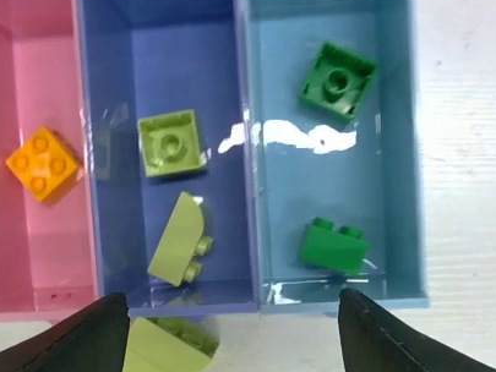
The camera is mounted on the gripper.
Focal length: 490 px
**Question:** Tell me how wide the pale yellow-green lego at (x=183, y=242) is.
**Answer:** 25 mm

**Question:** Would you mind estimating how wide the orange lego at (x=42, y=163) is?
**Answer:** 33 mm

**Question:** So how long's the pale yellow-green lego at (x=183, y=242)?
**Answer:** 42 mm

